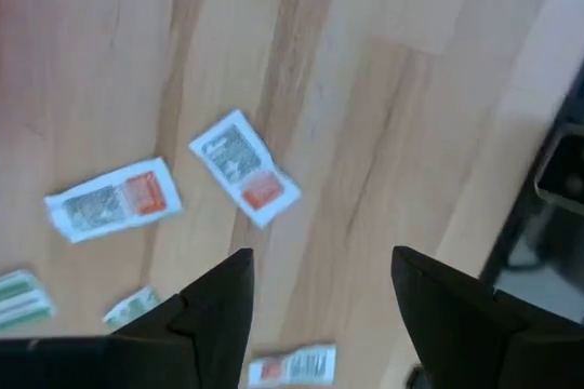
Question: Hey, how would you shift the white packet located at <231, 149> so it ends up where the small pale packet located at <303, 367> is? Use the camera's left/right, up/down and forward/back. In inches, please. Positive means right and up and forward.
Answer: (1.6, -5.8, 2.7)

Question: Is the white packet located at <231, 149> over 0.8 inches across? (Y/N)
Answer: Y

